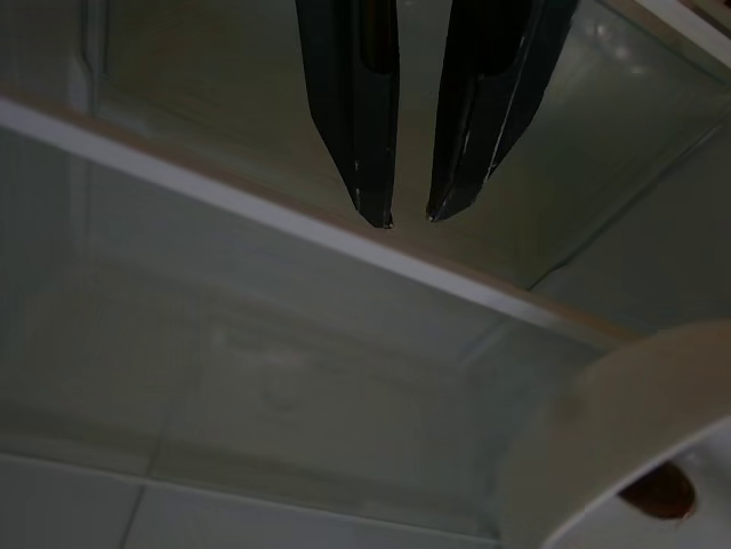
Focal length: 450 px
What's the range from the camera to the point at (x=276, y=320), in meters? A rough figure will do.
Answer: around 0.44 meters
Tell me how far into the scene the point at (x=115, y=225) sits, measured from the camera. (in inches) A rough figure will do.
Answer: around 15 inches
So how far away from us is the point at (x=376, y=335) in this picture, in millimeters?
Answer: around 469 millimeters
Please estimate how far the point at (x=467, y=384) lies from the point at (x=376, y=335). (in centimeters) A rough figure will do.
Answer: around 11 centimeters
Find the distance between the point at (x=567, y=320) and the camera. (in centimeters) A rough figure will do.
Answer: around 16 centimeters
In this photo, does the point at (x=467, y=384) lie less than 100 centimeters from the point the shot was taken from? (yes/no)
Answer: yes
